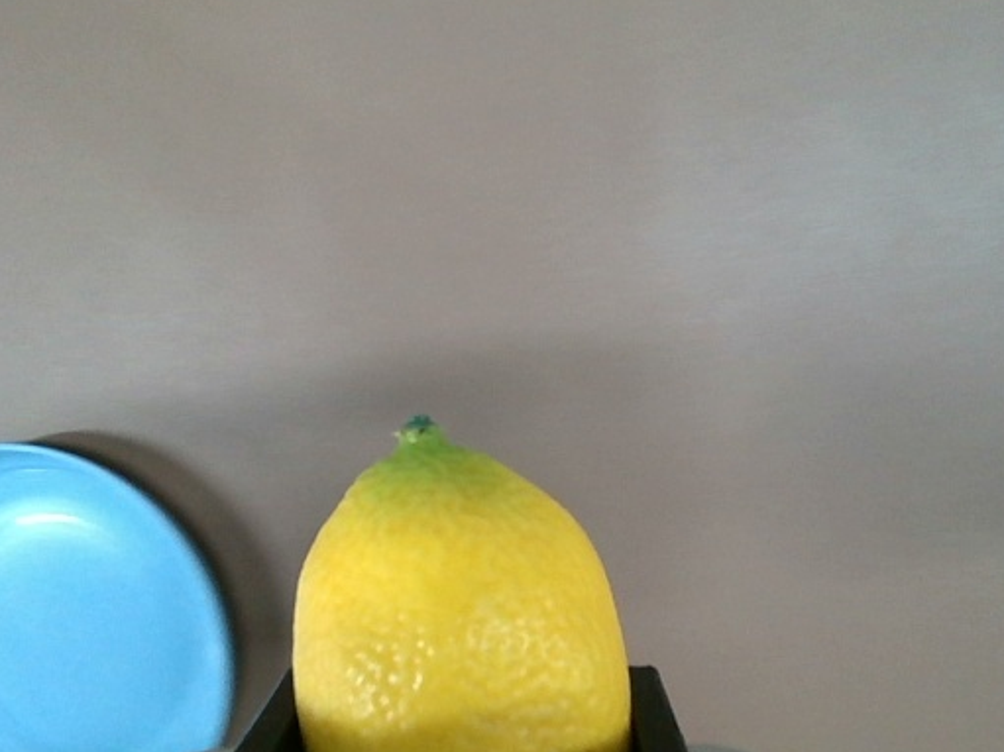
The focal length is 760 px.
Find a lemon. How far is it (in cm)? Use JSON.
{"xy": [460, 664], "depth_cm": 11.9}
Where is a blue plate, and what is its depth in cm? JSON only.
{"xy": [61, 635], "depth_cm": 36.1}
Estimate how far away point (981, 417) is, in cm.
30.1
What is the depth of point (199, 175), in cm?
32.6
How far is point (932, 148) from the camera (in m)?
0.287
